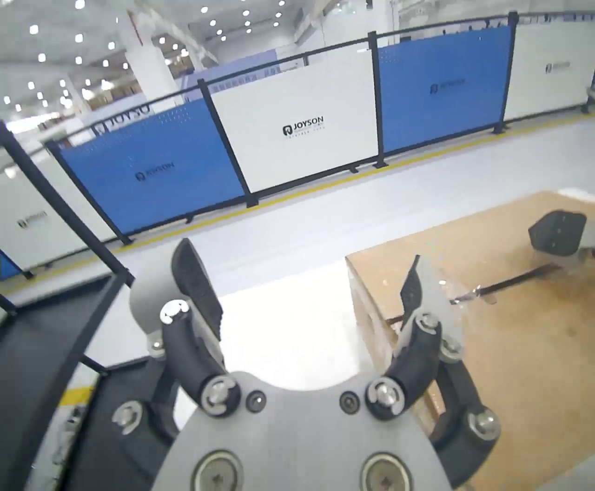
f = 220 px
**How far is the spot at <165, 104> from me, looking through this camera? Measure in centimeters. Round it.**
181 centimeters

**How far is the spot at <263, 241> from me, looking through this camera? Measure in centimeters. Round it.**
184 centimeters

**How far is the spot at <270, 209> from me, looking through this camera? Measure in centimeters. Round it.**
229 centimeters

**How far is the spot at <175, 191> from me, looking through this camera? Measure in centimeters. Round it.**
217 centimeters

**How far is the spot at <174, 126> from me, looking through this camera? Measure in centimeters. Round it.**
185 centimeters

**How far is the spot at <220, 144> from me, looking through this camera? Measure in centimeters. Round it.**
204 centimeters

